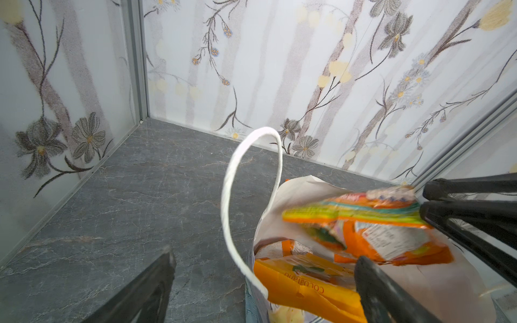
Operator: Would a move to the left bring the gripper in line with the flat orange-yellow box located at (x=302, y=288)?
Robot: no
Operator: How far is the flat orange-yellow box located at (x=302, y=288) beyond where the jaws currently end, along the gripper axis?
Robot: 0.039 m
